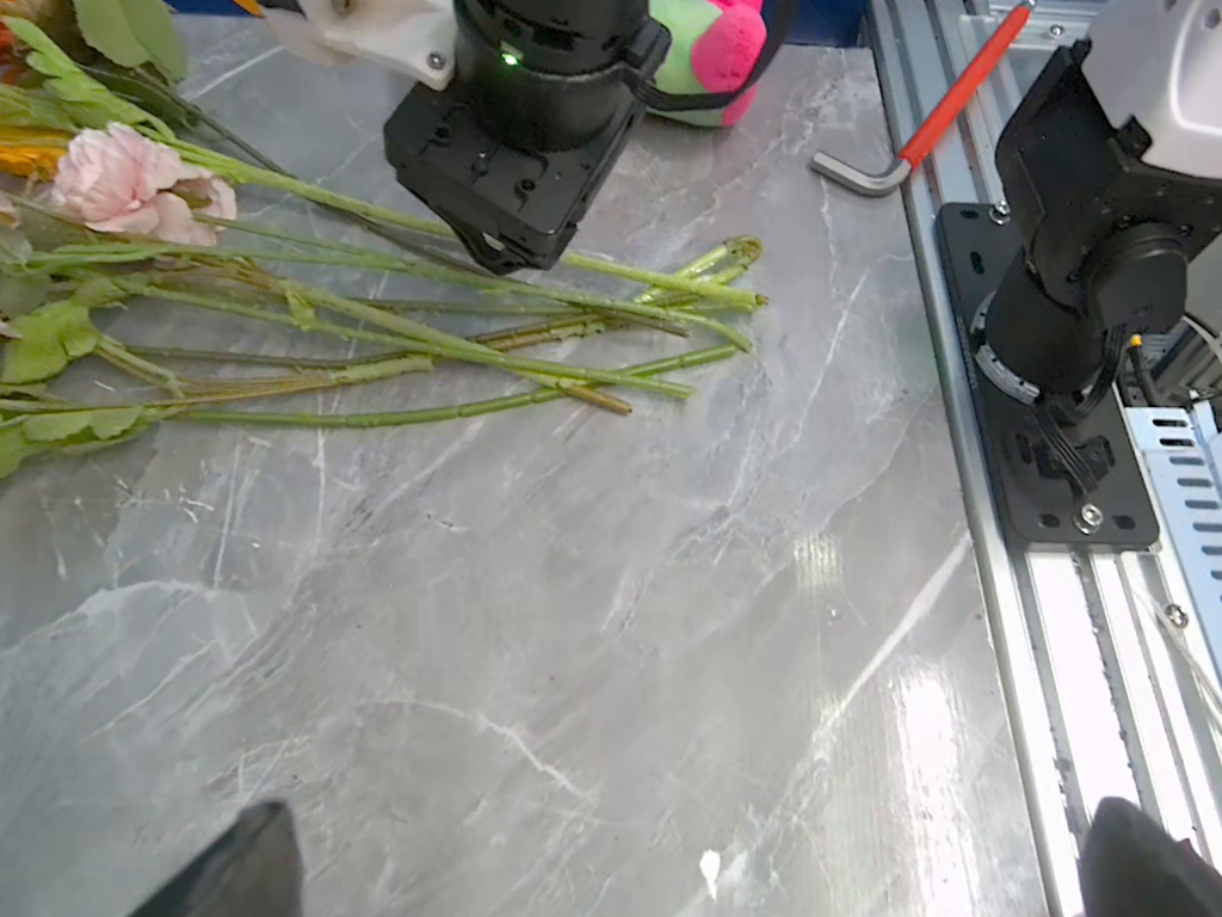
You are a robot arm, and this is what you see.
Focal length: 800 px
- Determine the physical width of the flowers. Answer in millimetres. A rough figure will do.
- Around 47mm
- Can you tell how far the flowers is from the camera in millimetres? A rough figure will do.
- Around 390mm
